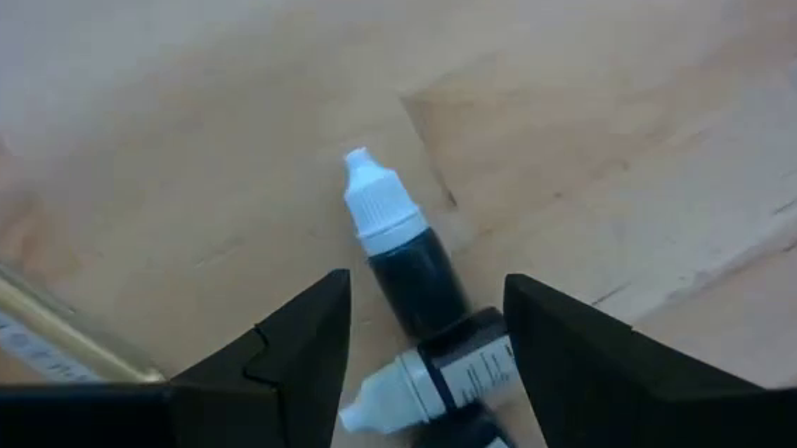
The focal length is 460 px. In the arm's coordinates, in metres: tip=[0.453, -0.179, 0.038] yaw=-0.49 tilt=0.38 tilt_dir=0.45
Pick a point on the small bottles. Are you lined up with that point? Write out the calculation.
Small bottles: pixel (405, 242)
Where the gripper would land: (428, 288)
Gap right in the picture ≈ -0.006 m
Gap up in the picture ≈ 0.011 m
Picture right, in the arm's axes = (cos(yaw), sin(yaw)) = (cos(-0.49), sin(-0.49)) = (0.882, -0.471)
Picture up, in the arm's axes = (-sin(yaw), cos(yaw)) = (0.471, 0.882)
Move = gap right × picture right + gap up × picture up = -0.006 × (0.882, -0.471) + 0.011 × (0.471, 0.882) = (0.000, 0.013) m
Goal = tip + move = (0.453, -0.179) + (0.000, 0.013) = (0.453, -0.166) m
Length of the move = √(0.000² + 0.013²) = 0.013 m
Lined up (within 0.02 m)? 0.013 < 0.02, so yes
